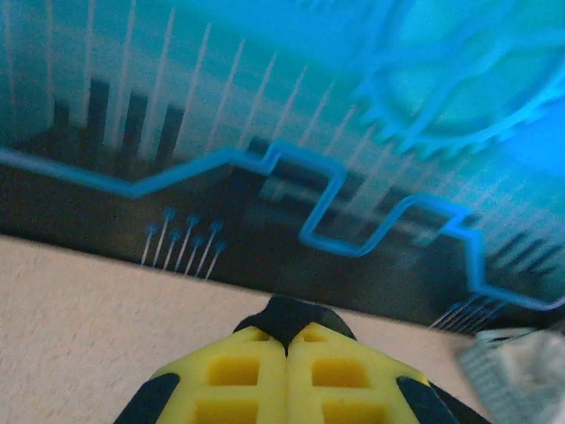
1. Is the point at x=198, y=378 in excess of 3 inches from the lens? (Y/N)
N
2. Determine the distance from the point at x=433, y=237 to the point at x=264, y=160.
About 12.5 inches
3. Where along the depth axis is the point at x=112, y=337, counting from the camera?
About 18.6 inches
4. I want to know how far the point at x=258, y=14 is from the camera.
About 13.9 inches
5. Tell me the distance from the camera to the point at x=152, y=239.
About 21.3 inches
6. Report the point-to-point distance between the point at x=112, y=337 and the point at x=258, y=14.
About 17.7 inches
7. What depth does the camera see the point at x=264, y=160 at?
About 18.3 inches
